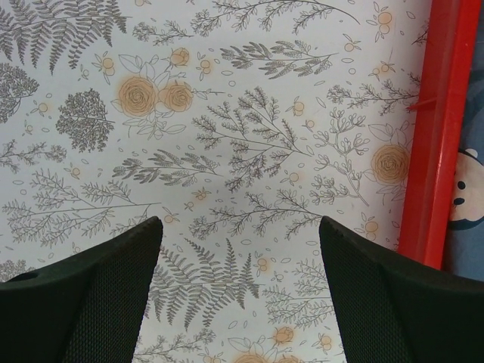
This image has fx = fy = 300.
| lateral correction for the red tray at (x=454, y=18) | right |
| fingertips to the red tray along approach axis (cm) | 14.6 |
